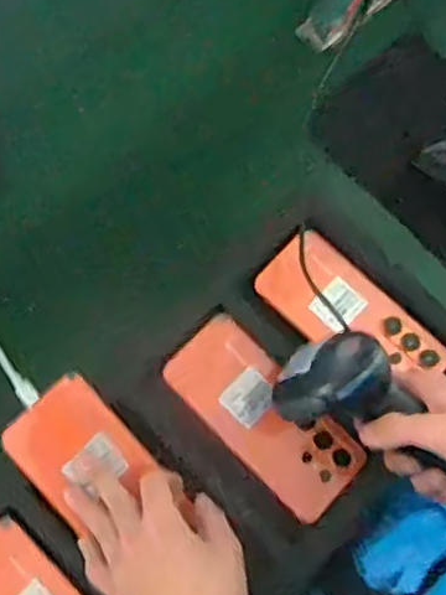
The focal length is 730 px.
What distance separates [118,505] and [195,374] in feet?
0.413

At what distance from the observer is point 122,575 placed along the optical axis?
1.657 ft

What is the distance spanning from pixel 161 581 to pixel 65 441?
0.143m

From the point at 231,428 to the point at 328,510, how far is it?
100 mm

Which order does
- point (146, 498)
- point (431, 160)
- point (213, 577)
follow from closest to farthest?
point (213, 577)
point (146, 498)
point (431, 160)

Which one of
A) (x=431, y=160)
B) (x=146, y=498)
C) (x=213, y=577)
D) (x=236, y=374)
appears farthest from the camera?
(x=431, y=160)

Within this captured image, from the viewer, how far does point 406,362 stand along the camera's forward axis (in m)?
0.655

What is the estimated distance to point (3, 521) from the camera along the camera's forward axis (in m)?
0.586

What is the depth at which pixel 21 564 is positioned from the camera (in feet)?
1.895

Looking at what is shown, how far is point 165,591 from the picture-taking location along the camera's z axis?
0.488 metres

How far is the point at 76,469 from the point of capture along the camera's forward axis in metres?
0.573

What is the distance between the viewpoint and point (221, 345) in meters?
0.637

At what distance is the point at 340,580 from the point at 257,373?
170mm

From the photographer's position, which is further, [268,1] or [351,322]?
[268,1]

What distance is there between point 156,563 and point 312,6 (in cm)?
66.5

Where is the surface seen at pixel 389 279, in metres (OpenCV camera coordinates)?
(0.149, -0.018, 0.672)

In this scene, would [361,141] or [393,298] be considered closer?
[393,298]

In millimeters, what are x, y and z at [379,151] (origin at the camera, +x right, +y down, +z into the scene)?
(180, -171, 854)

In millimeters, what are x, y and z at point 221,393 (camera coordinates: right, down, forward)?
(-3, 80, 626)

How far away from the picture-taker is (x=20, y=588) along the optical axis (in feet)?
1.875

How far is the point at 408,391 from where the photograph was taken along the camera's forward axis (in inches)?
21.41

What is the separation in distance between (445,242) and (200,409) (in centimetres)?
38.2
